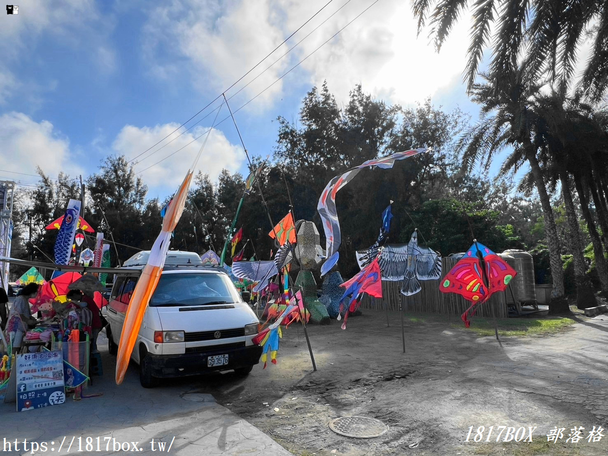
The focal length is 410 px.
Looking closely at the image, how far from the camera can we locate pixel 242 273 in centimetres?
1341

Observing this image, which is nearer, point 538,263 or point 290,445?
point 290,445

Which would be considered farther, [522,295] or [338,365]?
[522,295]

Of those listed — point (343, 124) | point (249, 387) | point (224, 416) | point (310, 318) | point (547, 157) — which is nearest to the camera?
point (224, 416)

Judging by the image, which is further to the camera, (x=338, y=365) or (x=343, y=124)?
(x=343, y=124)

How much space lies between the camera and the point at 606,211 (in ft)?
61.3

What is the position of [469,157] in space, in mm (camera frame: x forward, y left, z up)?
(17312, -6949, 2947)

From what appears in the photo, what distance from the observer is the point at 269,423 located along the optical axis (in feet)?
16.5

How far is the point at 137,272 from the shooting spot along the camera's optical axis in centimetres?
672

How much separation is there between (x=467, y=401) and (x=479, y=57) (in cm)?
673

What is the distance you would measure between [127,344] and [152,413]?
0.94m

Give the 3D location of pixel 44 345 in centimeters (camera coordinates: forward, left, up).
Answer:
(636, 400, -181)

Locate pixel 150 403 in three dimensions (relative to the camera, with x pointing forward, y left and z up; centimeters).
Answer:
(575, 214, -245)

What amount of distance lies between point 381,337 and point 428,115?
748 inches

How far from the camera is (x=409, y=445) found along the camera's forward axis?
4223mm

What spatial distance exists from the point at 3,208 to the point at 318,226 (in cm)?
1668

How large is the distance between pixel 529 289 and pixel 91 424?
15481 millimetres

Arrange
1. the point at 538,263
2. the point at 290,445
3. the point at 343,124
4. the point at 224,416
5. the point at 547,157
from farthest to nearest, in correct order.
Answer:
the point at 343,124
the point at 538,263
the point at 547,157
the point at 224,416
the point at 290,445

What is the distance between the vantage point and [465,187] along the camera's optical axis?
40688 mm

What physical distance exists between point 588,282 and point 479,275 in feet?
32.5

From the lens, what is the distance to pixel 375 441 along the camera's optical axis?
4.35 m

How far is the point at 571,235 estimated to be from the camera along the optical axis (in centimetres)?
1698

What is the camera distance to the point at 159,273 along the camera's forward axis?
5.66 m
